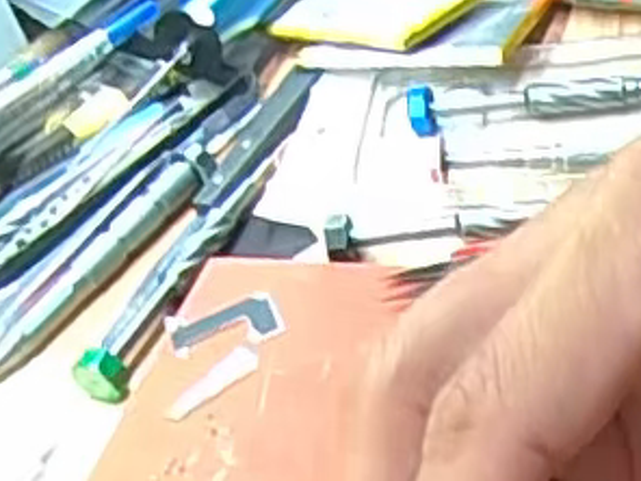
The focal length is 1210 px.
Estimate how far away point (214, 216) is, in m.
0.417
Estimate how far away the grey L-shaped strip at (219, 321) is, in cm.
38.0
